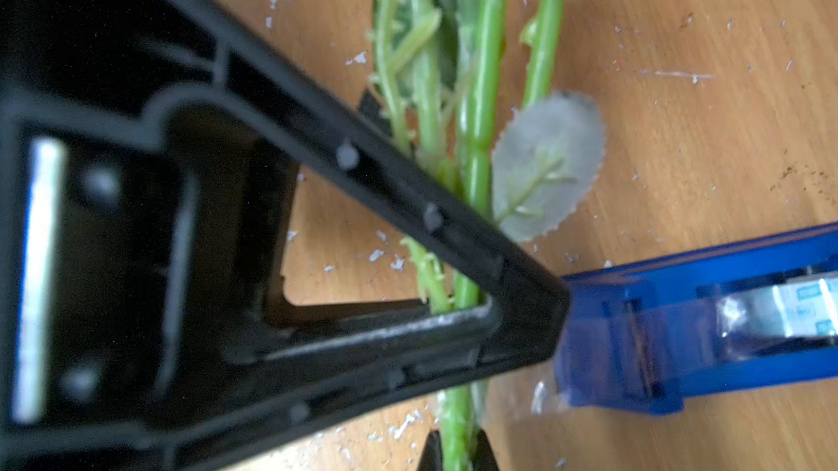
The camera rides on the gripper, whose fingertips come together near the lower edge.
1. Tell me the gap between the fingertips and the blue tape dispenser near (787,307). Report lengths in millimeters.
about 143 millimeters
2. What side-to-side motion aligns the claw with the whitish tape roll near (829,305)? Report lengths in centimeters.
14.7 centimeters right
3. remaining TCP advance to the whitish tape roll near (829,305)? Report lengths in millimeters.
about 45 millimeters
